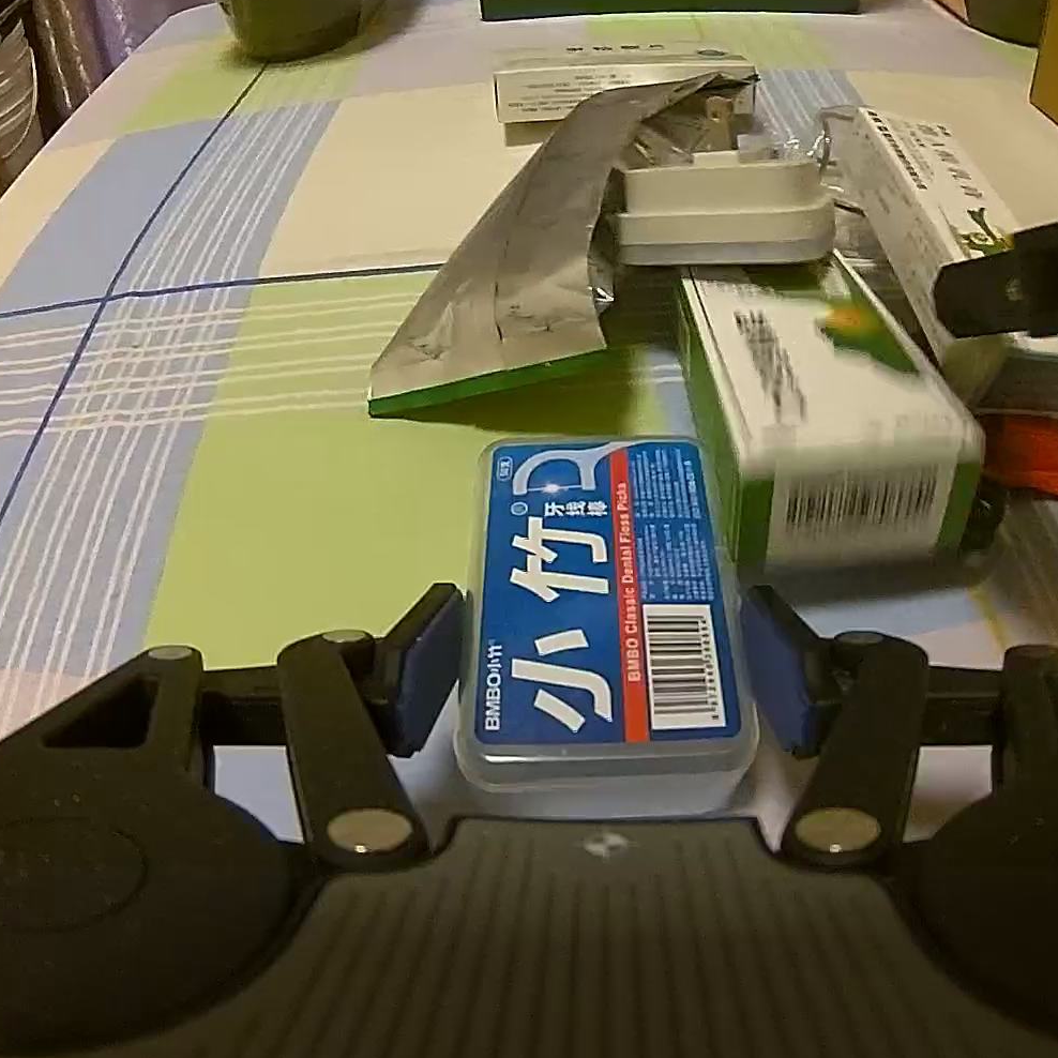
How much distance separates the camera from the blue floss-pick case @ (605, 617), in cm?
I'd say 14.0 centimeters.
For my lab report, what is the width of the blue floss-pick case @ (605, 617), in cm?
Just about 4.8 centimeters.
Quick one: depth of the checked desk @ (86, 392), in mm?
Roughly 243 millimeters.
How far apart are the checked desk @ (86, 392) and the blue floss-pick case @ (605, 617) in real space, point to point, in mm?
They're about 217 millimeters apart.
